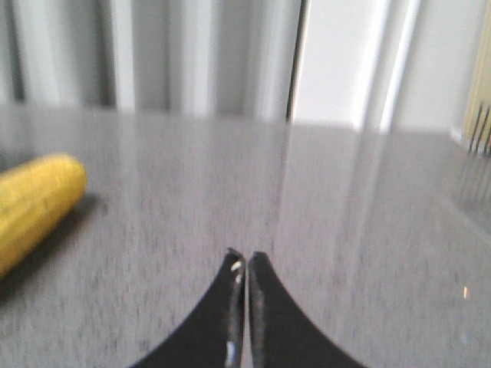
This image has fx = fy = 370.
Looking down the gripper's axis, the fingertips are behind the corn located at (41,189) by 0.152 meters.
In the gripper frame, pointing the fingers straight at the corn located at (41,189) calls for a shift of 0.145 meters left and 0.033 meters down.
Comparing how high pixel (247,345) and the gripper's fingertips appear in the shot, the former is lower.
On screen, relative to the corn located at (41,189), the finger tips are lower.
